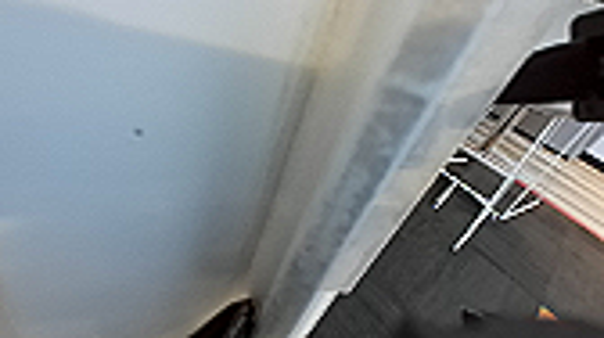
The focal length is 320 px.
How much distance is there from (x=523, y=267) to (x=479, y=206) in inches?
16.42

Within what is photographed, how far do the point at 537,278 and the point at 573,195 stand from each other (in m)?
1.060

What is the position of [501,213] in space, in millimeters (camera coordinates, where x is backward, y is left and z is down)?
(-1911, -1212, 215)

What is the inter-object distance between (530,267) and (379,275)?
872 mm

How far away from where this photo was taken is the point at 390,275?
54.55 inches

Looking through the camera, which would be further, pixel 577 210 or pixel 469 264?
pixel 577 210

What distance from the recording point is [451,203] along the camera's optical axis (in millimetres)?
1873

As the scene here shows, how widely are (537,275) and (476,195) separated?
53.2cm

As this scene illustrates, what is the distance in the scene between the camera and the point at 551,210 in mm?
2098

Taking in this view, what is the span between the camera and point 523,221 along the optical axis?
1.922m

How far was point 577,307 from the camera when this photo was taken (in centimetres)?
150.7

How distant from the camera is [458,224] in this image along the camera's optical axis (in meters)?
1.745

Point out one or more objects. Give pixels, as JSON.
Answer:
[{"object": "white door", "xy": [145, 163]}]

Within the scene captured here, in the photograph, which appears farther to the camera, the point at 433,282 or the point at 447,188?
the point at 447,188

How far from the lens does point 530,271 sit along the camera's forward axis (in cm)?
160.9

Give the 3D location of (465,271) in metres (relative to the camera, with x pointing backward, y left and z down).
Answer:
(-1.502, -0.784, 0.438)

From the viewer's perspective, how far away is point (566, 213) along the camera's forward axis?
2.077 m
